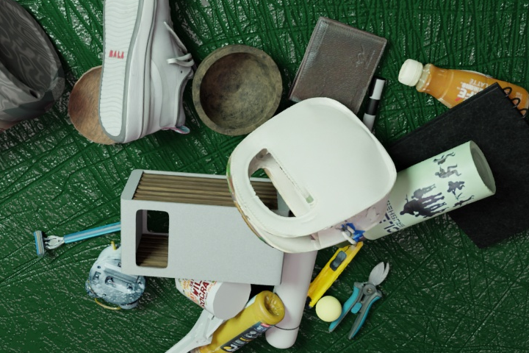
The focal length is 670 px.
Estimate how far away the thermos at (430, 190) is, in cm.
93.0
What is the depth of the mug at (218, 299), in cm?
102.6
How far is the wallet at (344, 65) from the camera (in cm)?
91.0
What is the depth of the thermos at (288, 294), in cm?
104.2
